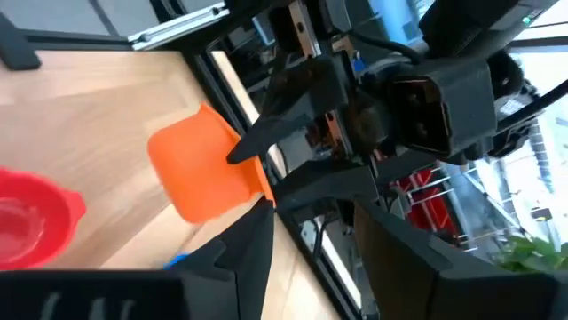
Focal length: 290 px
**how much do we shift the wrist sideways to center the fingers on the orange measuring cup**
Left 55 mm

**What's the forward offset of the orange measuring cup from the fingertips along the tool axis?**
43 mm

